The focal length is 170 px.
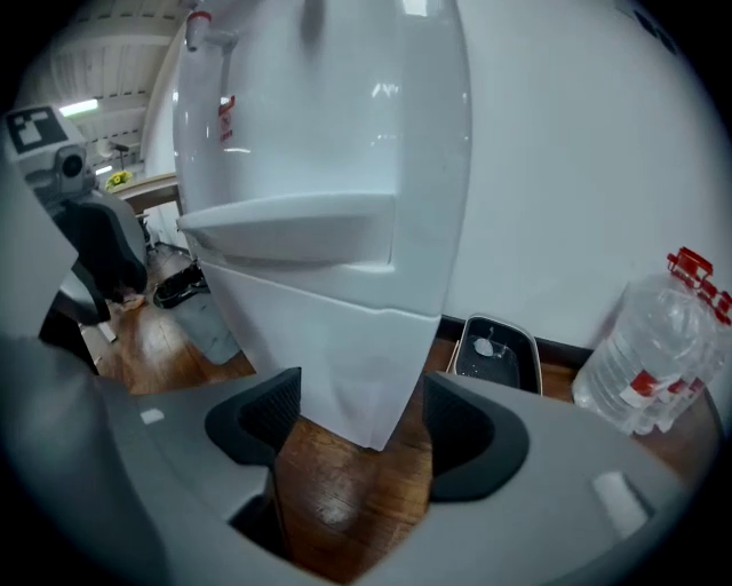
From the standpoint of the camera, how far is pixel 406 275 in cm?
7.8

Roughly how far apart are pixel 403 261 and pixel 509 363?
404mm

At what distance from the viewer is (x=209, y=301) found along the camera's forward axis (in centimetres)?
36.7

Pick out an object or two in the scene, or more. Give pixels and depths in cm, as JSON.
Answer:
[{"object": "dark tray", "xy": [495, 349], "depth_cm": 32.8}]

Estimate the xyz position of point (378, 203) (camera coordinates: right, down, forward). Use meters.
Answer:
(0.005, -0.034, 0.063)

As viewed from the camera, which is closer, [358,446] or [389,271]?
[389,271]

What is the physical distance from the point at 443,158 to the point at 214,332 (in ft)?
1.985

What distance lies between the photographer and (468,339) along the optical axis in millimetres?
353

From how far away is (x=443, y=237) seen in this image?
0.212ft

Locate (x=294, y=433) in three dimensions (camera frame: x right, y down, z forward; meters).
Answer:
(-0.157, 0.318, 0.299)

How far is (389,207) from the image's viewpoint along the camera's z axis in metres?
0.064

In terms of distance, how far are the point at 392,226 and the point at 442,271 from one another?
0.096 ft

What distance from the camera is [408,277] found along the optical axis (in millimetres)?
78

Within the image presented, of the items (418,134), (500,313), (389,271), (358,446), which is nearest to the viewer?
(418,134)

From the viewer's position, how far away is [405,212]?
0.065m

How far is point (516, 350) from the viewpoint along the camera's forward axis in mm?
306

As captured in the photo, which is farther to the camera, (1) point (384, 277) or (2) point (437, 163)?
(1) point (384, 277)

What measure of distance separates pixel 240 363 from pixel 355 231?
59.4 centimetres
